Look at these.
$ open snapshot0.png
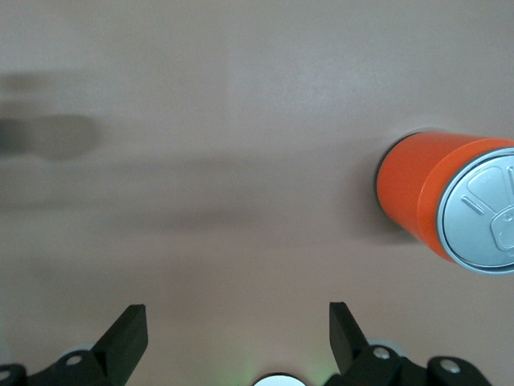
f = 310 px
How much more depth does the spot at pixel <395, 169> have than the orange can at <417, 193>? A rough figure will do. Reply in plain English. Relative to the orange can at <417, 193>, the spot at pixel <395, 169> is further back by 0.08 meters.
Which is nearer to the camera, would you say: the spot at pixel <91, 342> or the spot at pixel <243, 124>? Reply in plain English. Of the spot at pixel <243, 124> and the spot at pixel <91, 342>, the one nearer the lens is the spot at pixel <243, 124>.
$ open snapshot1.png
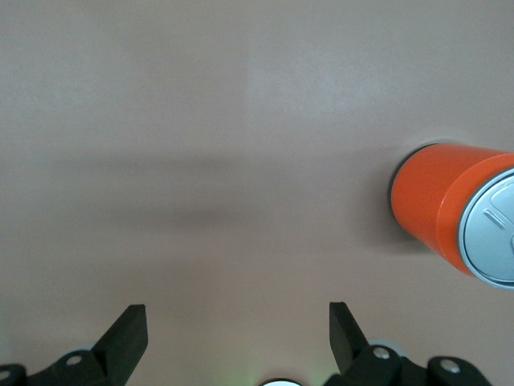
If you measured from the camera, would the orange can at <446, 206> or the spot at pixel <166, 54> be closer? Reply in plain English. Comparing the orange can at <446, 206> with the spot at pixel <166, 54>, the nearer to the camera is the orange can at <446, 206>.
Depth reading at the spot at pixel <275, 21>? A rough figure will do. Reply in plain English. The camera sees the spot at pixel <275, 21> at a depth of 0.52 meters.
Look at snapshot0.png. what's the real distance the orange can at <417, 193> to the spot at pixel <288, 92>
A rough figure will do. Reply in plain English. As the crow flies, the orange can at <417, 193> to the spot at pixel <288, 92> is 0.27 meters.
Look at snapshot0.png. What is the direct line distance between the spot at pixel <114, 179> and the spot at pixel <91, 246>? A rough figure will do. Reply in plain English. A straight line from the spot at pixel <114, 179> to the spot at pixel <91, 246> would be 0.16 meters long.
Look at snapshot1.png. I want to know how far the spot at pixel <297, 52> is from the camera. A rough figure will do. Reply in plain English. The camera sees the spot at pixel <297, 52> at a depth of 0.53 meters.
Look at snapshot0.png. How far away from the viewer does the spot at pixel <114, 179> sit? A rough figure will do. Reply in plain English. In camera coordinates, the spot at pixel <114, 179> has a depth of 0.59 meters.
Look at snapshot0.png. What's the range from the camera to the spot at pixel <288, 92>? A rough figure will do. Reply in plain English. The range from the camera to the spot at pixel <288, 92> is 0.55 meters.
